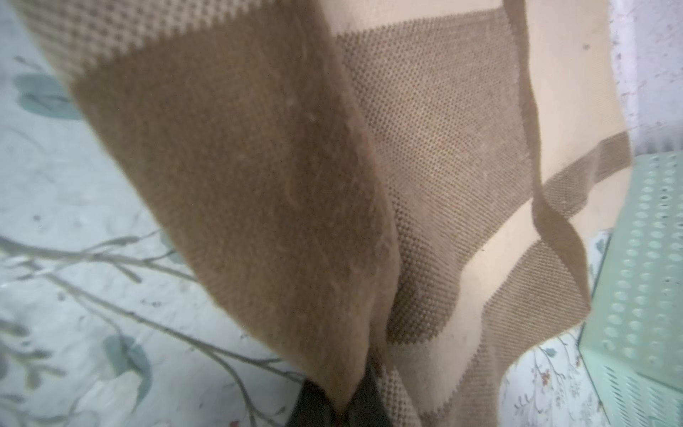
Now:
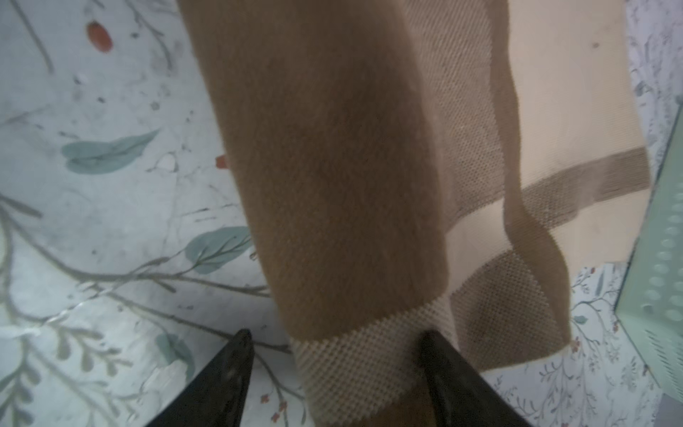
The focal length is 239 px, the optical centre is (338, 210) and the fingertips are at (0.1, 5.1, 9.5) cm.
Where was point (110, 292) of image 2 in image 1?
[50, 273]
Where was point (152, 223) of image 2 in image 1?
[123, 192]
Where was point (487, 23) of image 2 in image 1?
[515, 49]
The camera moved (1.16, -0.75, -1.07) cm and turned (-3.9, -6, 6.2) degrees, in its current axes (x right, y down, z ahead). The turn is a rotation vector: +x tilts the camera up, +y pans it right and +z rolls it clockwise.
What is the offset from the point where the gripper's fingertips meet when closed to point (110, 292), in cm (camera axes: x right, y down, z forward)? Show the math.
In image 1: (50, 273)
Lens distortion: small, but non-square pixels can throw off triangulation
Depth by eye ≈ 8.0 cm
Right of the camera = (x - centre x) × depth / focal length = (110 - 338) × 8.0 / 239 = -7.6 cm
Down from the camera = (y - centre y) × depth / focal length = (292 - 210) × 8.0 / 239 = 2.7 cm
From the fingertips = (right, down, depth) - fingertips = (-7.6, 2.7, 8.0) - (0.1, 5.1, 9.5) = (-7.7, -2.4, -1.5) cm
Would closing now pinch that exact spot? no
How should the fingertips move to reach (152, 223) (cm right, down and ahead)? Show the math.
In image 1: (123, 192)
Lens distortion: small, but non-square pixels can throw off triangulation
Depth by eye ≈ 8.3 cm
Right of the camera = (x - centre x) × depth / focal length = (152 - 338) × 8.3 / 239 = -6.5 cm
Down from the camera = (y - centre y) × depth / focal length = (223 - 210) × 8.3 / 239 = 0.5 cm
From the fingertips = (right, down, depth) - fingertips = (-6.5, 0.5, 8.3) - (0.1, 5.1, 9.5) = (-6.6, -4.6, -1.2) cm
Would closing now pinch that exact spot? no
